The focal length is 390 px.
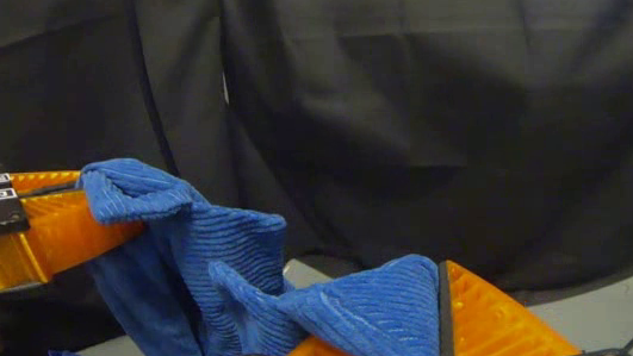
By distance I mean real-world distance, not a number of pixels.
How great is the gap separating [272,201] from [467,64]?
2.592ft

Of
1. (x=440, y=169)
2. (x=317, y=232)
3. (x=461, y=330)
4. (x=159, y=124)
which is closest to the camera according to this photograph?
(x=461, y=330)

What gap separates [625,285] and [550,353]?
1.289 metres

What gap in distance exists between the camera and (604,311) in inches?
35.50

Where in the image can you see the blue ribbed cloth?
[227,274]

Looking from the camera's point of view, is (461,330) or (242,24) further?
(242,24)

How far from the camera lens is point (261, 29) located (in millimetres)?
998

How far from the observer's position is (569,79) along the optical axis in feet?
2.210

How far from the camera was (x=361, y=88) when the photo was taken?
921mm

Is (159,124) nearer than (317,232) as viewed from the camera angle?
Yes

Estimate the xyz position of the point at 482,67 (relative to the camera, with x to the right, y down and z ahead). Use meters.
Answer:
(0.362, -0.273, 0.752)

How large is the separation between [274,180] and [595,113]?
3.087 ft

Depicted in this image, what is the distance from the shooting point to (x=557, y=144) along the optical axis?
2.512ft

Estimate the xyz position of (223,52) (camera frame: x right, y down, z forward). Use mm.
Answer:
(-302, -407, 1100)

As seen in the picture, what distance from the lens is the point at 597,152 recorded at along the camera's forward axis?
2.419ft

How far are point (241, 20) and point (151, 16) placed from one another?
0.888ft

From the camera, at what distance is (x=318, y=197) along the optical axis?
1160mm

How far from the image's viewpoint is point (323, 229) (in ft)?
4.019
